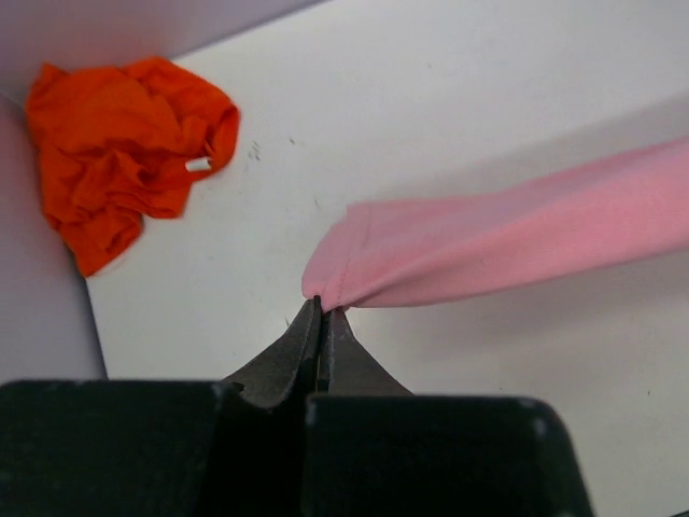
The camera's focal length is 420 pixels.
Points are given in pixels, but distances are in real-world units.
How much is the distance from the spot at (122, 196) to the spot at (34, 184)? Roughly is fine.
roughly 12 centimeters
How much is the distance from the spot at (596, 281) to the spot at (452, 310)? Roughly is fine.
roughly 16 centimeters
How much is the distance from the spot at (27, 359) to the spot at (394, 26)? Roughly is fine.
roughly 56 centimeters
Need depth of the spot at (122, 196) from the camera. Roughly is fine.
50 centimeters, roughly.
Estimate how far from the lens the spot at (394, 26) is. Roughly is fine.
Roughly 54 centimeters.
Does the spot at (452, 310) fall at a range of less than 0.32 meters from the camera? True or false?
false
